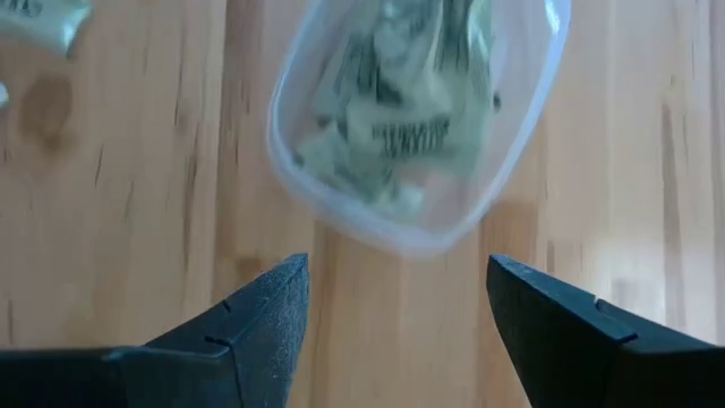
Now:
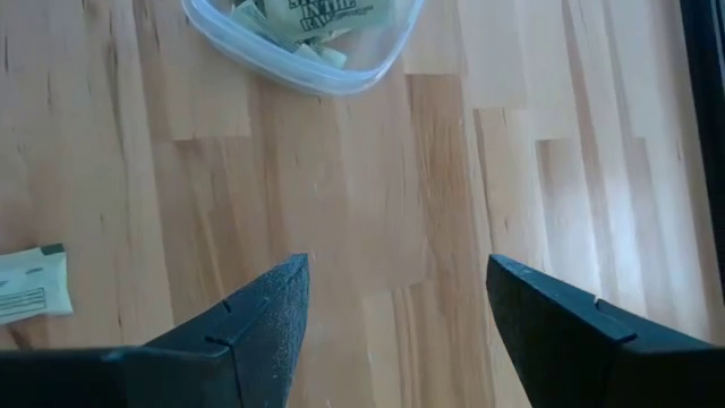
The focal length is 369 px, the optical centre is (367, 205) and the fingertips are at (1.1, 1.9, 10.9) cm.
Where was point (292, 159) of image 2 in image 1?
[349, 291]
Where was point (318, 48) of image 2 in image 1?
[394, 188]
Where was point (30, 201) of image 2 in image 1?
[89, 312]
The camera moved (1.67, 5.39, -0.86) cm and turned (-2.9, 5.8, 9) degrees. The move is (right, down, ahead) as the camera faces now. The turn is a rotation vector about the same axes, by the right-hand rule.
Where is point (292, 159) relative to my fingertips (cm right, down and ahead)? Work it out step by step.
In image 1: (349, 291)
Lens distortion: small
Without the rotation = (349, 291) rotated by (2.9, -5.8, -9) degrees = (324, 277)
Disparity in y = 277 - 159 = 118 px
Pixels from centre = 277 - 205 = 72 px
Depth = (focal length * move down - pixels from centre * move ahead) / disparity = (369 * 5.39 - 72 * (-0.86)) / 118 = (1988.91 - (-61.92)) / 118 = 2050.83 / 118 = 17.4 cm
Right of the camera = (x - centre x) * depth / focal length = (292 - 367) * 17.4 / 369 = -3.5 cm
Down from the camera = (y - centre y) * depth / focal length = (159 - 205) * 17.4 / 369 = -2.2 cm
Offset = (right, down, depth) - fingertips = (-3.5, -2.2, 17.4) - (1.1, 1.9, 10.9) = (-4.6, -4.1, 6.5) cm
If I closed now, would that point be between the fingertips? no
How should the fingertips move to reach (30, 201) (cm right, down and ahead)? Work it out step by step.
In image 1: (89, 312)
Lens distortion: small
Without the rotation = (89, 312) rotated by (2.9, -5.8, -9) degrees = (52, 348)
Disparity in y = 348 - 201 = 147 px
Pixels from centre = 348 - 205 = 143 px
Depth = (focal length * move down - pixels from centre * move ahead) / disparity = (369 * 5.39 - 143 * (-0.86)) / 147 = (1988.91 - (-122.98)) / 147 = 2111.89 / 147 = 14.4 cm
Right of the camera ~ -13.4 cm
Down from the camera ~ -0.2 cm
Offset = (right, down, depth) - fingertips = (-13.4, -0.2, 14.4) - (1.1, 1.9, 10.9) = (-14.5, -2.1, 3.5) cm
If I closed now, would that point be between the fingertips? no
